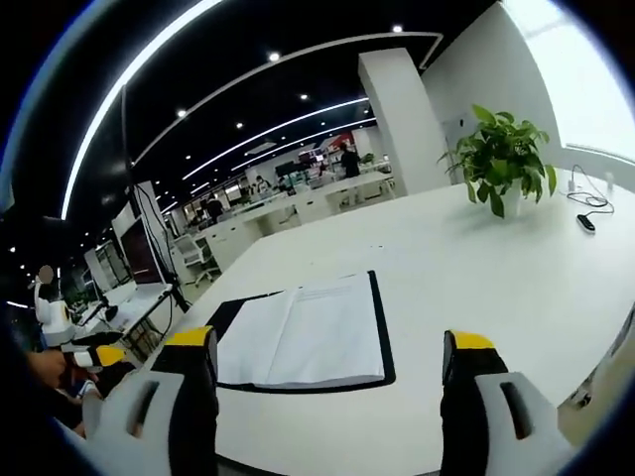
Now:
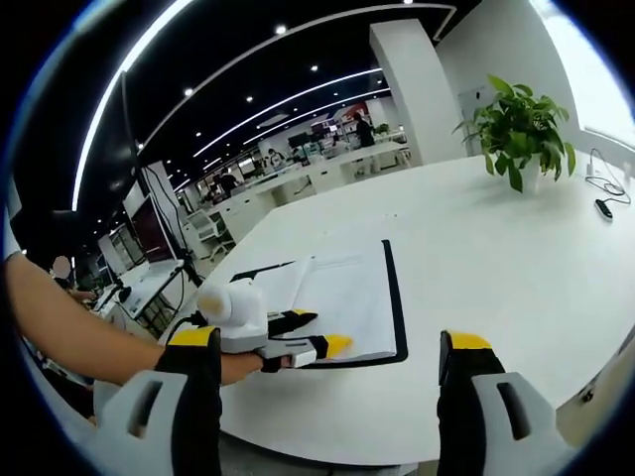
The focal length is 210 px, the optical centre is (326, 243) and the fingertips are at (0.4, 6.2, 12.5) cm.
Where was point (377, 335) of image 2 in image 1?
[365, 360]
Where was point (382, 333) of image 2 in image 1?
[370, 358]
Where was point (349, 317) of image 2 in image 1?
[337, 345]
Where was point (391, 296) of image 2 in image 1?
[377, 323]
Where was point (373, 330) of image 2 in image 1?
[361, 356]
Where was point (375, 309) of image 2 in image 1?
[362, 337]
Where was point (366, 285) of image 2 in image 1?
[353, 314]
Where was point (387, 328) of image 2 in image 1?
[374, 354]
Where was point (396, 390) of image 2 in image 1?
[386, 410]
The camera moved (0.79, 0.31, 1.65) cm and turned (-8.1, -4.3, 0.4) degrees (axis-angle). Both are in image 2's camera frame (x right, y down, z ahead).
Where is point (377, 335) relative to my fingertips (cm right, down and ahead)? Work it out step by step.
Same point in image 1: (365, 360)
Lens distortion: too large to triangulate
Estimated depth ≈ 26.6 cm
Right of the camera ≈ 7.1 cm
Down from the camera ≈ 12.8 cm
From the fingertips = (right, down, depth) − fingertips = (7.1, 12.8, 26.6) − (0.4, 6.2, 12.5) = (6.7, 6.6, 14.1) cm
Between the fingers? no
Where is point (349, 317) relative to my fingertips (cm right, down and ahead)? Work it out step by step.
Same point in image 1: (337, 345)
Lens distortion: small
With the camera's turn undone = (337, 345) rotated by (8.1, 4.3, -0.4) degrees = (352, 311)
Disparity in y = 311 − 317 = -6 px, too small to triangulate
Estimated depth ≈ 31.7 cm
Right of the camera ≈ 3.8 cm
Down from the camera ≈ 11.9 cm
From the fingertips = (right, down, depth) − fingertips = (3.8, 11.9, 31.7) − (0.4, 6.2, 12.5) = (3.4, 5.7, 19.2) cm
Between the fingers? no
